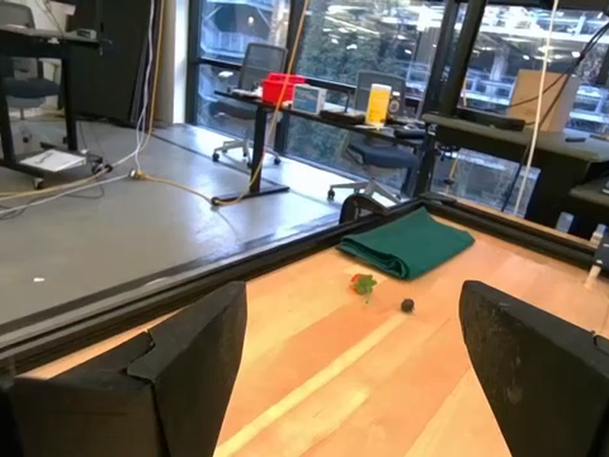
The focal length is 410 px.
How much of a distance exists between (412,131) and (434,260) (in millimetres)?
1716

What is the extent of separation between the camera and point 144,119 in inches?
161.71

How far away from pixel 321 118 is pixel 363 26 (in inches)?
65.19

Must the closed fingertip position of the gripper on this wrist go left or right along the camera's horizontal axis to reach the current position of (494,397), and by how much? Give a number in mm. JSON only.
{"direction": "right", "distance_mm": 28}

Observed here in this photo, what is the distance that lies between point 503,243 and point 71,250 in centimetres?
205.8

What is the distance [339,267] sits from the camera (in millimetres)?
539

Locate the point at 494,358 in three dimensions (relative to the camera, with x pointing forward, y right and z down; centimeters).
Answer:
(8.4, 3.9, 2.7)

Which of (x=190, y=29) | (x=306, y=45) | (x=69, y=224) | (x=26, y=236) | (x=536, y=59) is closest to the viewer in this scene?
(x=26, y=236)

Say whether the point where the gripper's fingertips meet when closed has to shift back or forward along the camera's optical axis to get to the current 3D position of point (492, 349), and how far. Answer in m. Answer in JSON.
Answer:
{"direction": "back", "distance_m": 0.025}

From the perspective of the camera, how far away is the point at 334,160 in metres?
3.818

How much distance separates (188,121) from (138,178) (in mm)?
1686

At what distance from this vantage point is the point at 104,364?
66 mm

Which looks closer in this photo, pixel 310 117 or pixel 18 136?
pixel 310 117

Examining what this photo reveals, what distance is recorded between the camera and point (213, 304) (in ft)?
0.301

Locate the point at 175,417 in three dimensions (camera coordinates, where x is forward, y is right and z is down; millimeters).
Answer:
(70, -22, 32)

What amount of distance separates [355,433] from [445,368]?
128 millimetres

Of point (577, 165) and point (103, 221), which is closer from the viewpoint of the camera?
point (577, 165)

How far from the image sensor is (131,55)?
3.816 metres

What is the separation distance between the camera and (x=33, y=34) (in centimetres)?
253.1

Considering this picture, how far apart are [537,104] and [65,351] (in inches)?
48.79

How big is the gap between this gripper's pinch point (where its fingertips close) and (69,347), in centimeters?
30.6

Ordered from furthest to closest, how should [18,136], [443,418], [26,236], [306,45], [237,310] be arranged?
[306,45]
[18,136]
[26,236]
[443,418]
[237,310]

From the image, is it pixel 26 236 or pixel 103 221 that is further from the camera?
pixel 103 221

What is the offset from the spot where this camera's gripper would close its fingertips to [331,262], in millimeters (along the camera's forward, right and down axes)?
(438, 24, 25)

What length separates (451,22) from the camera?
3006 mm

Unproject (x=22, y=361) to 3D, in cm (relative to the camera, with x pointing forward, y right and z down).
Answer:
(30.7, -21.1, 9.9)

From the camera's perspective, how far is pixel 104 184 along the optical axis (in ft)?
9.788
